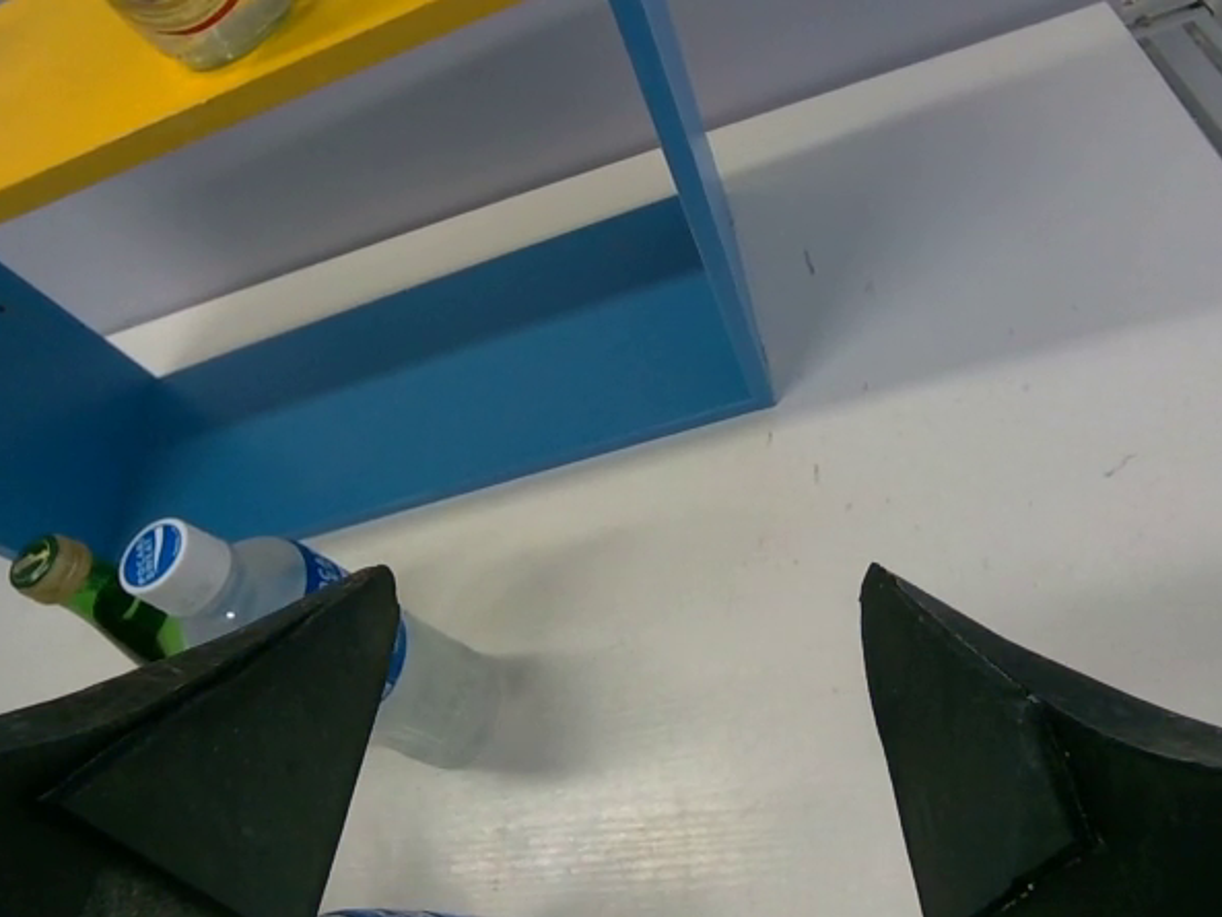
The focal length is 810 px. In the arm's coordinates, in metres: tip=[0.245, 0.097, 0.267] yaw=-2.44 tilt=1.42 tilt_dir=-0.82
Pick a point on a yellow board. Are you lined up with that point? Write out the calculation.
Yellow board: pixel (81, 102)
Where the gripper would land if lowered vertically: (838, 811)
Offset right in the picture ≈ -0.238 m
Offset up in the picture ≈ 0.245 m
Picture right, in the arm's axes = (cos(yaw), sin(yaw)) = (cos(-2.44), sin(-2.44)) = (-0.764, -0.645)
Picture up, in the arm's axes = (-sin(yaw), cos(yaw)) = (0.645, -0.764)
Move = offset right × picture right + offset up × picture up = -0.238 × (-0.764, -0.645) + 0.245 × (0.645, -0.764) = (0.340, -0.034) m
Goal = tip + move = (0.245, 0.097) + (0.340, -0.034) = (0.585, 0.063) m
Distance to move = √(0.340² + (-0.034)²) = 0.342 m
Lined up (within 0.02 m)? 0.342 ≥ 0.02, so no
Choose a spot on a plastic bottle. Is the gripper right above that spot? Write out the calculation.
Plastic bottle: pixel (217, 586)
Where the gripper would land if lowered vertically: (838, 811)
Offset right in the picture ≈ -0.184 m
Offset up in the picture ≈ 0.056 m
Picture right, in the arm's axes = (cos(yaw), sin(yaw)) = (cos(-2.44), sin(-2.44)) = (-0.764, -0.645)
Picture up, in the arm's axes = (-sin(yaw), cos(yaw)) = (0.645, -0.764)
Move = offset right × picture right + offset up × picture up = -0.184 × (-0.764, -0.645) + 0.056 × (0.645, -0.764) = (0.177, 0.076) m
Goal = tip + move = (0.245, 0.097) + (0.177, 0.076) = (0.422, 0.173) m
Distance to move = √(0.177² + 0.076²) = 0.193 m
Lined up (within 0.02 m)? 0.193 ≥ 0.02, so no
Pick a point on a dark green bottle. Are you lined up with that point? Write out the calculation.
Dark green bottle: pixel (56, 571)
Where the gripper would land if lowered vertically: (838, 811)
Offset right in the picture ≈ -0.282 m
Offset up in the picture ≈ 0.079 m
Picture right, in the arm's axes = (cos(yaw), sin(yaw)) = (cos(-2.44), sin(-2.44)) = (-0.764, -0.645)
Picture up, in the arm's axes = (-sin(yaw), cos(yaw)) = (0.645, -0.764)
Move = offset right × picture right + offset up × picture up = -0.282 × (-0.764, -0.645) + 0.079 × (0.645, -0.764) = (0.266, 0.122) m
Goal = tip + move = (0.245, 0.097) + (0.266, 0.122) = (0.511, 0.219) m
Distance to move = √(0.266² + 0.122²) = 0.293 m
Lined up (within 0.02 m)? 0.293 ≥ 0.02, so no
